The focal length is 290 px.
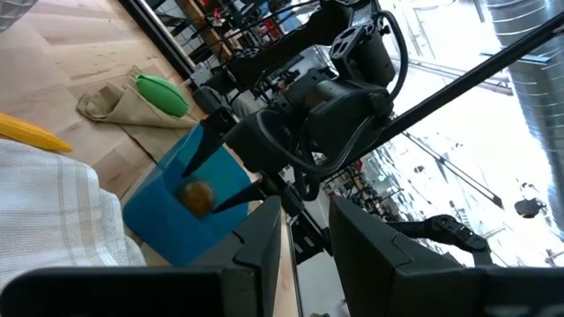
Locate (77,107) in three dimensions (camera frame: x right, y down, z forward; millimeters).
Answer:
(-231, -60, 317)

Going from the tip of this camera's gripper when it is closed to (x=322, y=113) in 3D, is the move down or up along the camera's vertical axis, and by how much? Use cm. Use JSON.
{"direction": "up", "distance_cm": 6.5}

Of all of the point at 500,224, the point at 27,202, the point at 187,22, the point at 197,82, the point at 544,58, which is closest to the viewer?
the point at 27,202

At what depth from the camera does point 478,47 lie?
2976 millimetres

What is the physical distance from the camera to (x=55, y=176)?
0.208 meters

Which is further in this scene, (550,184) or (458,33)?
(458,33)

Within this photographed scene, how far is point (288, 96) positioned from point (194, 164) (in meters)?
0.135

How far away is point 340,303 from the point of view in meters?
3.531

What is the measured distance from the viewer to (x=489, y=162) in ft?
11.590

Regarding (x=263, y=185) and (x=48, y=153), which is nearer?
(x=48, y=153)

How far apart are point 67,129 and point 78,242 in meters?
0.142

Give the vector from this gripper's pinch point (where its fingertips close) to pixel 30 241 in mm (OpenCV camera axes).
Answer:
(-173, 33, 72)

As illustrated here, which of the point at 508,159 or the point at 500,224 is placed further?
the point at 500,224

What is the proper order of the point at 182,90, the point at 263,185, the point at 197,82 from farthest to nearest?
the point at 197,82, the point at 182,90, the point at 263,185

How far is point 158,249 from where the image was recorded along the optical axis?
11.71 inches

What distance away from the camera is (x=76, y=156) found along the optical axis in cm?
27.9

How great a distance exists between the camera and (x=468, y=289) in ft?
0.129

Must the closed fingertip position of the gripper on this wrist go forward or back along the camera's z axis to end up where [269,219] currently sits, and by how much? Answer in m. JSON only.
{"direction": "back", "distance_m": 0.026}

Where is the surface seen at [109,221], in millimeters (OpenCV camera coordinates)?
(-141, 49, 230)

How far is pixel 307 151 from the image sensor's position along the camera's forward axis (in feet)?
1.024

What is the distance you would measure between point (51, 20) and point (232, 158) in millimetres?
293

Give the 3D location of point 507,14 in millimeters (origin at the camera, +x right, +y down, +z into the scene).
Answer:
(1606, -1056, 2032)

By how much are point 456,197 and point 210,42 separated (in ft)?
13.506

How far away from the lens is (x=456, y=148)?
12.913 feet

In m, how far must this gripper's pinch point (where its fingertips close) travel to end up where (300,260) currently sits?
0.871

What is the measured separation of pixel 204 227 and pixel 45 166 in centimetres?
13.6

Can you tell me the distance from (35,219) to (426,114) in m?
0.759
